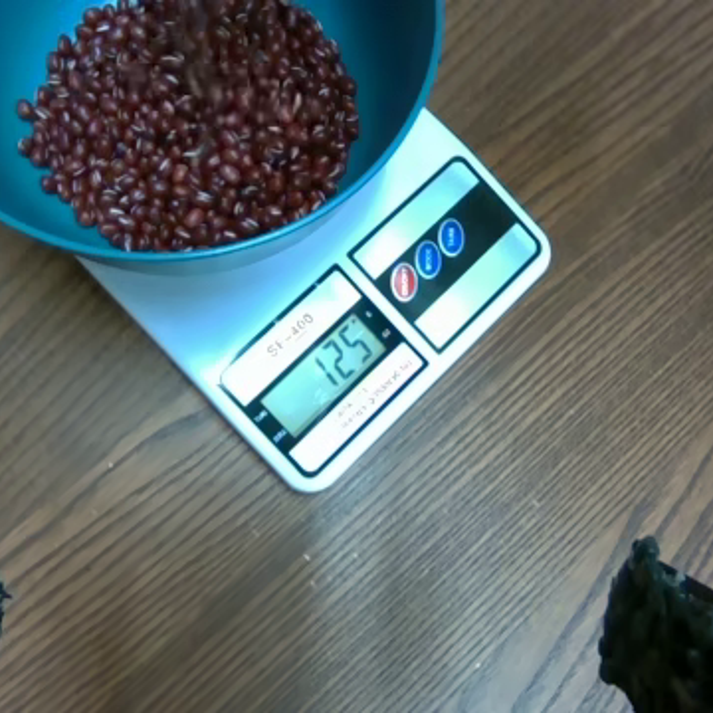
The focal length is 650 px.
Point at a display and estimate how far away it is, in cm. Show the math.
Position in the image: (335, 365)
Opposite edges: (276, 419), (371, 330)
Apparent span = sqrt((371 - 276)^2 + (419 - 330)^2) = 130 px
Physical span: about 5.3 cm
Distance from the camera = focal length * physical span / apparent span = 650 * 5.3 / 130 = 26.5 cm
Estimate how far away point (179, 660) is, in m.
0.249
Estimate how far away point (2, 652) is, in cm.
24.6
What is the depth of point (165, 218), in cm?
23.1
